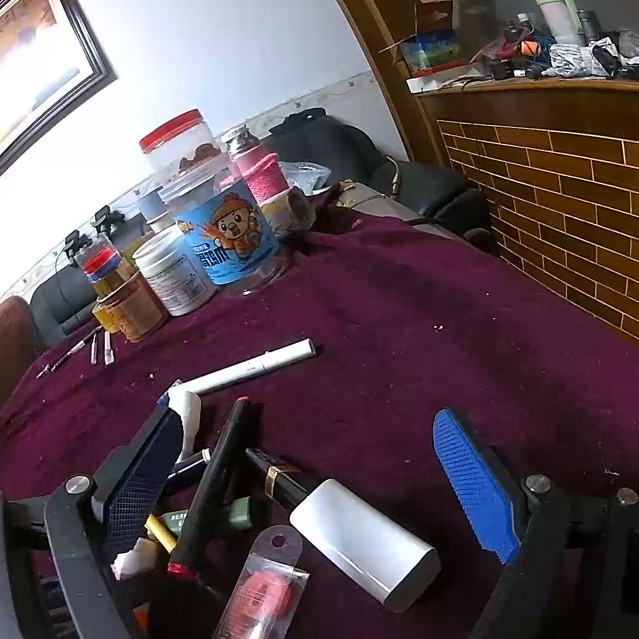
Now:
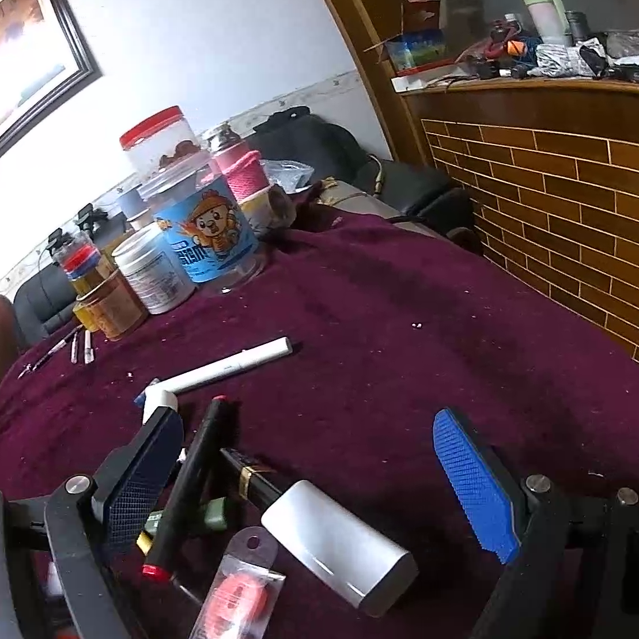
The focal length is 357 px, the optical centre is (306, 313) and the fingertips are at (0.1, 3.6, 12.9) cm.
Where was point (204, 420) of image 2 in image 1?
[228, 421]
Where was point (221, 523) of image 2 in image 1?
[246, 522]
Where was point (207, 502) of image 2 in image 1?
[231, 502]
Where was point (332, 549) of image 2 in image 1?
[359, 546]
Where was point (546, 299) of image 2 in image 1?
[562, 300]
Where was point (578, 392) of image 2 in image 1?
[590, 395]
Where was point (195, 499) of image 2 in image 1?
[218, 499]
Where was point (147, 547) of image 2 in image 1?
[171, 547]
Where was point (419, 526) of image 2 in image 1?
[433, 525]
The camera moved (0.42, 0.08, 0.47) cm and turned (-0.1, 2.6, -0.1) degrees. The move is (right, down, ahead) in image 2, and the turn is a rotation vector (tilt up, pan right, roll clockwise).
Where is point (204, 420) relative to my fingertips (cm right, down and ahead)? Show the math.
Same point in image 1: (228, 421)
Lens distortion: small
Corrected for the turn = (228, 421) rotated by (0.1, -2.6, 0.1) degrees = (211, 421)
Shift in x = 211 − 204 = 7 px, too small to triangulate
Estimated depth ≈ 23.2 cm
Right of the camera ≈ -7.1 cm
Down from the camera ≈ 7.5 cm
Offset = (right, down, depth) − fingertips = (-7.1, 7.5, 23.2) − (0.1, 3.6, 12.9) = (-7.2, 3.9, 10.3) cm
Between the fingers? no
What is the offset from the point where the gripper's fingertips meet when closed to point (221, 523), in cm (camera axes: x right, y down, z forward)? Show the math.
Same point in image 1: (246, 522)
Lens distortion: too large to triangulate
Estimated depth ≈ 16.6 cm
Right of the camera ≈ -4.6 cm
Down from the camera ≈ 11.5 cm
Offset = (right, down, depth) − fingertips = (-4.6, 11.5, 16.6) − (0.1, 3.6, 12.9) = (-4.7, 7.9, 3.7) cm
Between the fingers? no
